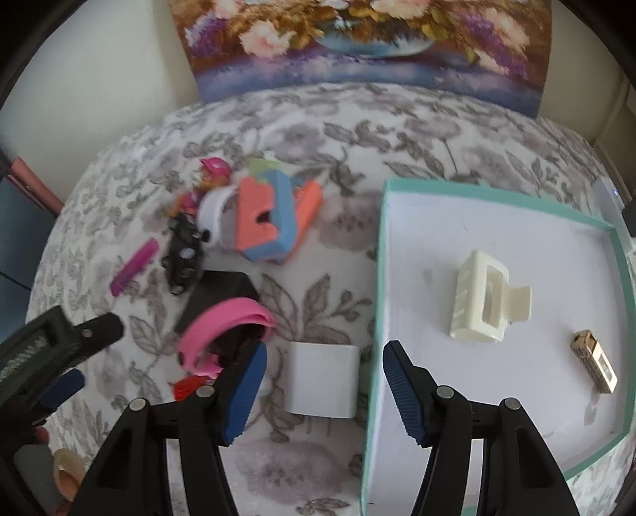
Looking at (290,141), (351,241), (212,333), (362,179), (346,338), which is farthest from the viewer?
(290,141)

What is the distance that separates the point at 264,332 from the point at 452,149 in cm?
25.0

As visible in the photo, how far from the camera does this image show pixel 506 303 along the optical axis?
0.398ft

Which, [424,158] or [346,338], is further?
[424,158]

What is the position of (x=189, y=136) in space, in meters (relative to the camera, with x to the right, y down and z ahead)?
(-0.207, -0.223, 0.291)

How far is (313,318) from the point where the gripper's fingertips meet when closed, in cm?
3.8

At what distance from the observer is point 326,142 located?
22.7 centimetres

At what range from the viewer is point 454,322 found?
137 mm

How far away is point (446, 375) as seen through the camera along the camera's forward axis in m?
0.14

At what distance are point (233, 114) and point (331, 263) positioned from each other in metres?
0.30

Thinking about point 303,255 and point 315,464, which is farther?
point 303,255

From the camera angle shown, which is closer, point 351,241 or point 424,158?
point 351,241

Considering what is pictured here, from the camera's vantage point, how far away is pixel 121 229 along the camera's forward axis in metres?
0.24

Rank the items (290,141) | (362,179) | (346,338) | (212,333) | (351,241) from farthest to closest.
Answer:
(290,141) > (362,179) > (351,241) > (346,338) > (212,333)

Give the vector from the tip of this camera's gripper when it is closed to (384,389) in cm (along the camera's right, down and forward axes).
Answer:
(3.8, 3.3, 1.0)

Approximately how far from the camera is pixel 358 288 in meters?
0.17

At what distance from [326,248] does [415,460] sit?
16.6 centimetres

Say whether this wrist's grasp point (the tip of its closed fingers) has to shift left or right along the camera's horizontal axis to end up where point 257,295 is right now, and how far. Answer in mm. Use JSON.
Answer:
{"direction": "left", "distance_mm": 47}

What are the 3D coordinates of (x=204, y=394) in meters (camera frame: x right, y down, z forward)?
(-0.039, 0.038, 0.067)

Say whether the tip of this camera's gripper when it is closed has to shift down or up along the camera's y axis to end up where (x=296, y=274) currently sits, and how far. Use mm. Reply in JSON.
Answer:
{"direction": "up", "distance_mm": 40}

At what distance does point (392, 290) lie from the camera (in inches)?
6.36

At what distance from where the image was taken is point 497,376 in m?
0.13

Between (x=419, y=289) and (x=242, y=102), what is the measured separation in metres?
0.38

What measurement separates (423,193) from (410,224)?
2.6cm

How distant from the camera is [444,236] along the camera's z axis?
169 mm

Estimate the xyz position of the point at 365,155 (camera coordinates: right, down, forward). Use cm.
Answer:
(4.2, -12.1, 21.3)

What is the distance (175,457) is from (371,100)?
0.44 m
